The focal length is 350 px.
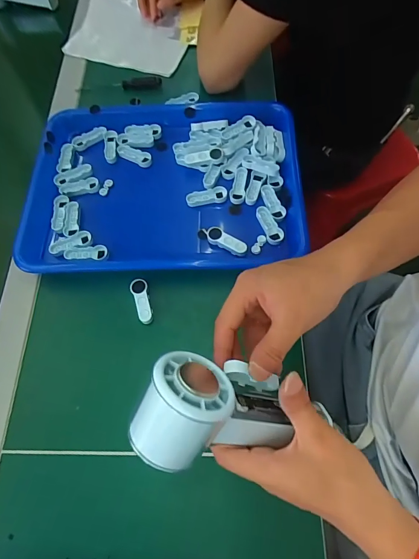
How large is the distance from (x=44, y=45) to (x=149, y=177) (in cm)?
96.3

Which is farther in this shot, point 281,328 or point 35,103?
point 35,103

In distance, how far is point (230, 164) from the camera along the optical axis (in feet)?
1.450

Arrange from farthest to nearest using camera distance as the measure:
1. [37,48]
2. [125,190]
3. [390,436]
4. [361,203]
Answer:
[37,48], [361,203], [125,190], [390,436]

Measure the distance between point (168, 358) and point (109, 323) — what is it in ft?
0.559

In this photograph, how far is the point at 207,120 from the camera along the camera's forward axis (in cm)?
46.4

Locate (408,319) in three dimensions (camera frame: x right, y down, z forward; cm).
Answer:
(23.7, 4.8, 41.4)

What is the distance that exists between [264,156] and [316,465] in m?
0.349

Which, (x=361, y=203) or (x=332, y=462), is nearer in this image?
(x=332, y=462)

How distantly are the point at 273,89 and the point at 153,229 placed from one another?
316mm

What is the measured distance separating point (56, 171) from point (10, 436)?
0.311m

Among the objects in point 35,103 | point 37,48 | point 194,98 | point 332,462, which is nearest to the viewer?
point 332,462

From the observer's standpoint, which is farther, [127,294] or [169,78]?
[169,78]

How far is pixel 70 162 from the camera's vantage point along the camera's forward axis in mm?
452

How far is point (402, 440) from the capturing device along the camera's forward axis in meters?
0.308

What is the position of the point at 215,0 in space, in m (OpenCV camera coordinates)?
(0.009, -0.408, 0.507)

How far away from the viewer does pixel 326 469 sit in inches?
9.12

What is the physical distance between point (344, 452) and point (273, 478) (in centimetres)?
5.2

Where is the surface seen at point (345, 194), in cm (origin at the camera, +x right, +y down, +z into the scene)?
(31.4, -19.5, 80.0)

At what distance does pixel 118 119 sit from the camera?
46.7cm

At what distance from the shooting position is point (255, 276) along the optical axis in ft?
0.865

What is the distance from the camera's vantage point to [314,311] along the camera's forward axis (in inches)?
9.86

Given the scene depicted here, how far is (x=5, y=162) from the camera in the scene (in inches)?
53.91
